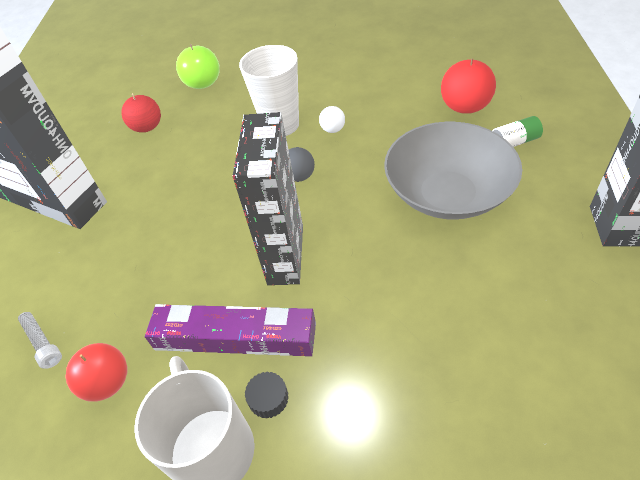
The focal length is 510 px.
Given the battery at (521, 131) and the spot at pixel (101, 360), return the one farther from the camera.
Answer:
the battery at (521, 131)
Given the bolt at (39, 342) and the spot at pixel (150, 394), return the one farther from the camera.
Answer:
the bolt at (39, 342)
Given the spot at pixel (116, 289) and the spot at pixel (252, 433), return the one farther from the camera.
Answer:
the spot at pixel (116, 289)
Given the spot at pixel (465, 201) and the box at (269, 197), return the one farther from the camera.
Answer:
the spot at pixel (465, 201)
Given the spot at pixel (248, 272) and the spot at pixel (214, 438), return the one farther from the camera.
Answer:
the spot at pixel (248, 272)
What is the Euclidean distance between the spot at pixel (465, 201) and the battery at (521, 131) in millimeters?
Answer:
139 mm
